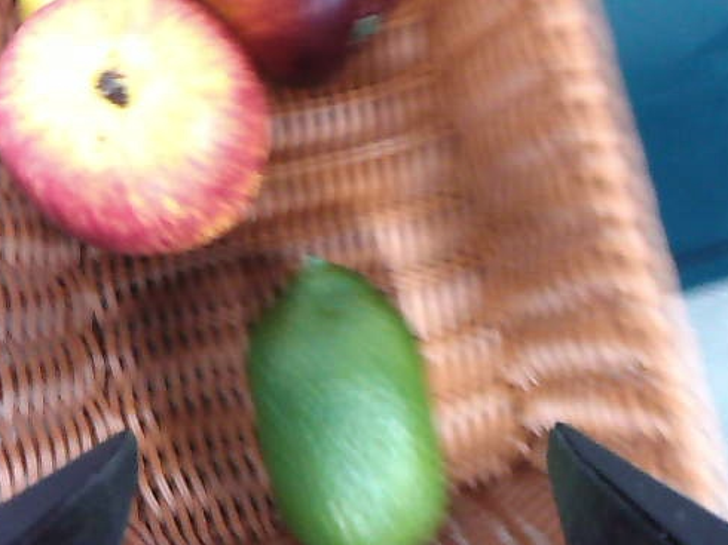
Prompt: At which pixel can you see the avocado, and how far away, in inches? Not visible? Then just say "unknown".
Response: (346, 440), 6.6 inches

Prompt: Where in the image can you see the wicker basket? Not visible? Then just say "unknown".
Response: (557, 297)

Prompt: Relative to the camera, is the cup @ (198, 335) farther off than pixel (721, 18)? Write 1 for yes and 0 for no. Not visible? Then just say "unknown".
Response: unknown

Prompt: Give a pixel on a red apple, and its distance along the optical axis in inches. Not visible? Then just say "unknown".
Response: (128, 118), 6.2 inches

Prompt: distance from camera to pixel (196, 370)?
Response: 8.9 inches

